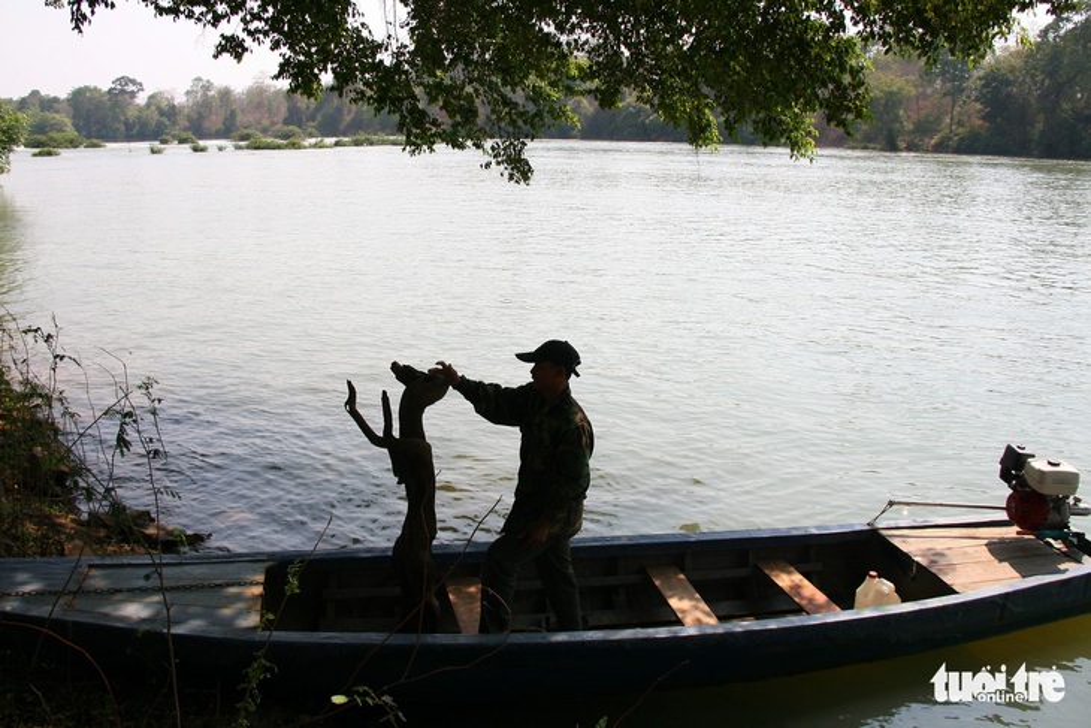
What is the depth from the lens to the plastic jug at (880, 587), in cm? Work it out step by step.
Opposite edges: (854, 598), (901, 598)
Physical span across the view ≈ 32.3 cm
Span in pixels = 901 - 854 = 47 px
Focal length ≈ 970 px
Depth = focal length × physical span / span in pixels = 970 × 32.3 / 47 = 666.6 cm
